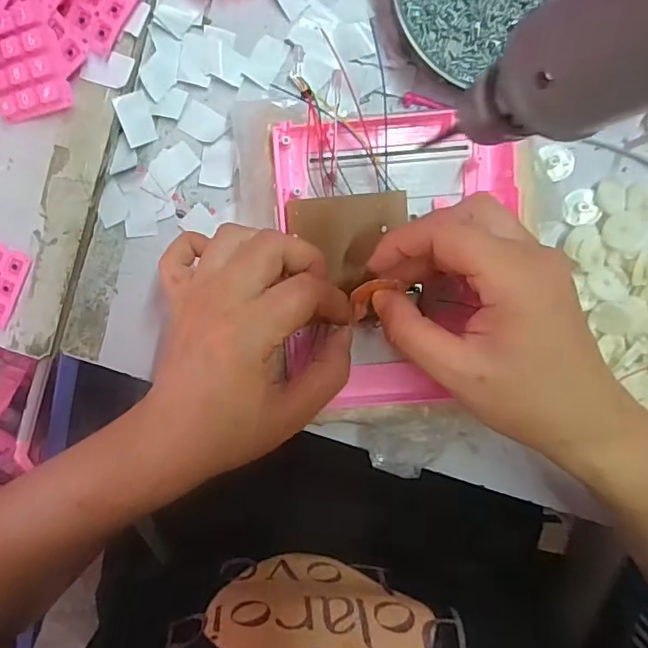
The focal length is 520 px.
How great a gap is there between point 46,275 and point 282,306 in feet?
0.563

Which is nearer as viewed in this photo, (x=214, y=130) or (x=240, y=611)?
(x=240, y=611)

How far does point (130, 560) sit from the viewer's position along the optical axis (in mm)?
394

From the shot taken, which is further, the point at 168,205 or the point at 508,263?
the point at 168,205

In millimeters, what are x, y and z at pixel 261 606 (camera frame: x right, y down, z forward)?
(-30, 130, 246)

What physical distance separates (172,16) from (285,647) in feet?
1.117

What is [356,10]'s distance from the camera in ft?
1.028

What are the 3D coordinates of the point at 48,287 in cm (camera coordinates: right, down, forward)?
(-17.4, -2.3, 31.1)

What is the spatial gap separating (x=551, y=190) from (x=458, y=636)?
0.826ft

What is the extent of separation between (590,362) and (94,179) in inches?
11.03

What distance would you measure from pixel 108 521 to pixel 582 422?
22.4 centimetres

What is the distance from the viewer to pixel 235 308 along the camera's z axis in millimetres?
239

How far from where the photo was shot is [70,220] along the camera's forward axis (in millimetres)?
305

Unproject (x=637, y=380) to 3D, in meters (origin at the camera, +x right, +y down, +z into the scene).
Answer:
(0.199, 0.035, 0.365)

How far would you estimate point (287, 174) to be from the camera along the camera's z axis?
295 millimetres

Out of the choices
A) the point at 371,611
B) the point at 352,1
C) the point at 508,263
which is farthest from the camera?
the point at 352,1

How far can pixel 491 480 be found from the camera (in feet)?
1.231

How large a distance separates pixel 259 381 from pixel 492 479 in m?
0.213

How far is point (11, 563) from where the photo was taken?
268mm

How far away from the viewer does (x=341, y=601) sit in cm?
25.4

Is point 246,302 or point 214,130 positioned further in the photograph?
point 214,130

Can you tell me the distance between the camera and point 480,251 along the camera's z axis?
0.227 m

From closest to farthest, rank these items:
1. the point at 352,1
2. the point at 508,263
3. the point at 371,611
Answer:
the point at 508,263, the point at 371,611, the point at 352,1
